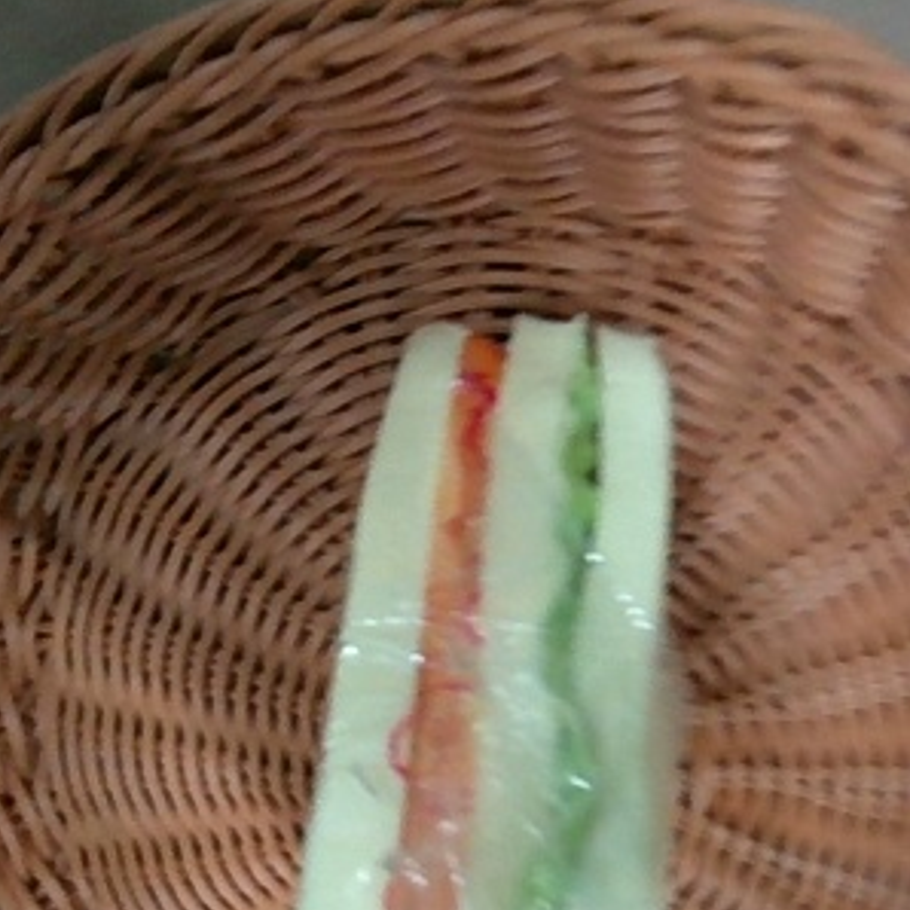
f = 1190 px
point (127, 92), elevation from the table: 53 mm.
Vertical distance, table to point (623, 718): 75 mm.
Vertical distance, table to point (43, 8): 0 mm.
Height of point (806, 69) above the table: 56 mm.
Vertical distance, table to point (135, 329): 18 mm.
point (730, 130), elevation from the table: 46 mm.
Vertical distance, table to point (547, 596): 69 mm.
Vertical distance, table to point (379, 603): 72 mm.
